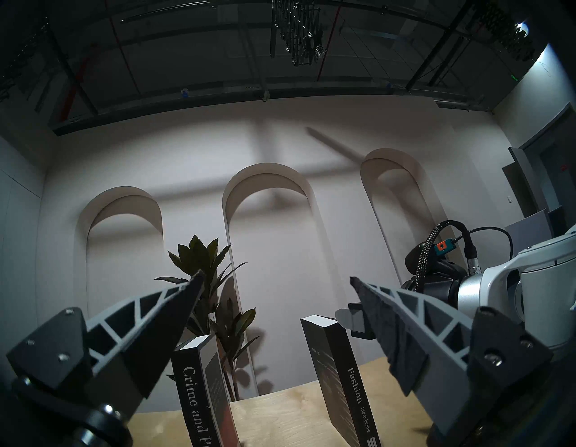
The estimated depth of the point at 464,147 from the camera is 7.8 ft.
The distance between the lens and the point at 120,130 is 6.3 ft.
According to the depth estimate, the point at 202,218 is 5.7 ft from the camera.
